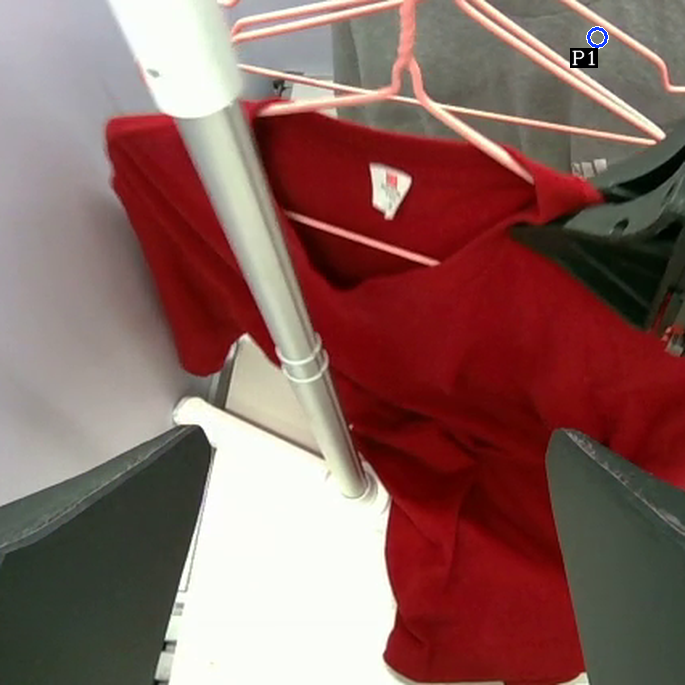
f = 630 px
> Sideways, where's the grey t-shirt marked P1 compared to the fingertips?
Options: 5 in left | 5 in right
5 in right
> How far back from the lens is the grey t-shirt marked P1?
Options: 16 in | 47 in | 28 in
16 in
